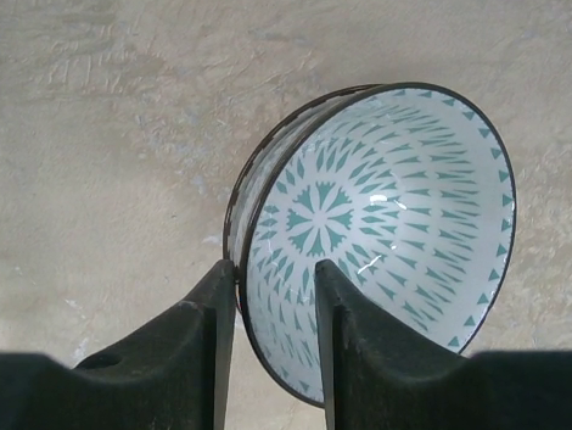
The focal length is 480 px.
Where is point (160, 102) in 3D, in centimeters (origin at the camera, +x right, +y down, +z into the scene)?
(-5.5, -4.9, 20.9)

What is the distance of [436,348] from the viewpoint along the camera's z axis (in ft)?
0.266

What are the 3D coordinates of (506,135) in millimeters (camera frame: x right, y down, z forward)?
(114, -41, 248)

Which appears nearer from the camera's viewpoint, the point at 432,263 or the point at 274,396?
the point at 432,263

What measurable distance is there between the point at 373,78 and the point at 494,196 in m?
0.079

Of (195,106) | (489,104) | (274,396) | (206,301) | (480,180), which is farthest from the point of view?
(274,396)

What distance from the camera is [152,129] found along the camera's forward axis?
21.1 centimetres

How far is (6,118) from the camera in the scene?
198mm

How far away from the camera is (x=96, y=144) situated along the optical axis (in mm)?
208

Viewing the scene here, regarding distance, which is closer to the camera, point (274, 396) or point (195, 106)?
point (195, 106)

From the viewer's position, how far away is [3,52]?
0.629 feet

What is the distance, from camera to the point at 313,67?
219mm

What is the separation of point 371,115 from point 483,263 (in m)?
0.078

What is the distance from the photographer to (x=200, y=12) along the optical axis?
7.99 inches

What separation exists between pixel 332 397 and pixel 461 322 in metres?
0.114

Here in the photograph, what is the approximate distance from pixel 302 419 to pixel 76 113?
19.9cm

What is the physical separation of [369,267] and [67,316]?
0.144 metres

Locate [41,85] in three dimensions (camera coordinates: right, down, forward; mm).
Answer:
(-102, -54, 198)

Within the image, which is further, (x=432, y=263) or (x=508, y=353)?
(x=432, y=263)

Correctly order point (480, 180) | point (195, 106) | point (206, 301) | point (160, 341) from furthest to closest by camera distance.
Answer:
point (195, 106), point (480, 180), point (206, 301), point (160, 341)

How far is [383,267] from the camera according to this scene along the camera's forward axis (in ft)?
0.690

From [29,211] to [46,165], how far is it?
2.3 centimetres

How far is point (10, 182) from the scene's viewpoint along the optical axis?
20.5 cm
